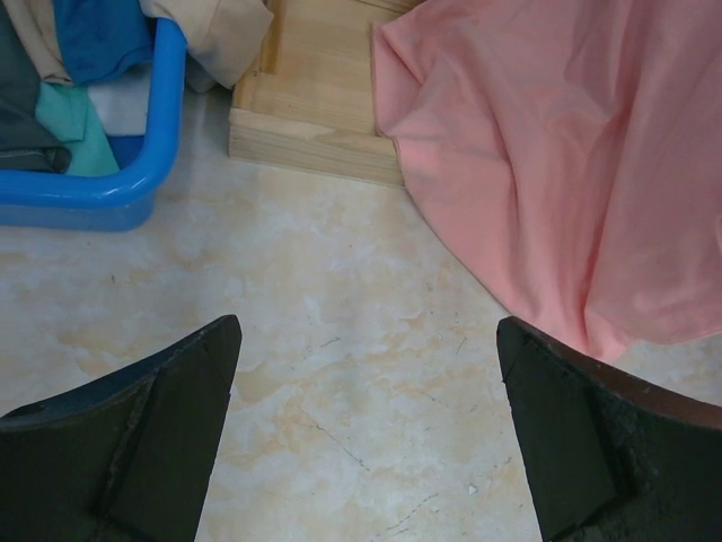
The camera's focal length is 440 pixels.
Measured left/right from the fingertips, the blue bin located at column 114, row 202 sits 5.5in to the left.
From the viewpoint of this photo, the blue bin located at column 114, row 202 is 9.3in away.
